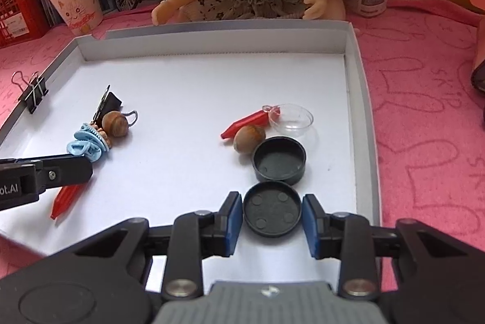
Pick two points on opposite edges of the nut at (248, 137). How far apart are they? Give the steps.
Physical span: about 2.3 cm
Endpoints: (236, 151), (260, 125)
Span in the image = sqrt((260 - 236)^2 + (151 - 125)^2) = 35 px
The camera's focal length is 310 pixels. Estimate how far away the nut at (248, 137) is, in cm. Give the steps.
Distance from the camera = focal length * physical span / span in the image = 310 * 2.3 / 35 = 20.4 cm
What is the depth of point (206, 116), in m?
0.232
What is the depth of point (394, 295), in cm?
5.2
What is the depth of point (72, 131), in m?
0.231
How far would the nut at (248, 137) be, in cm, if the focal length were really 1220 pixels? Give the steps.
Distance from the camera = focal length * physical span / span in the image = 1220 * 2.3 / 35 = 80.2 cm
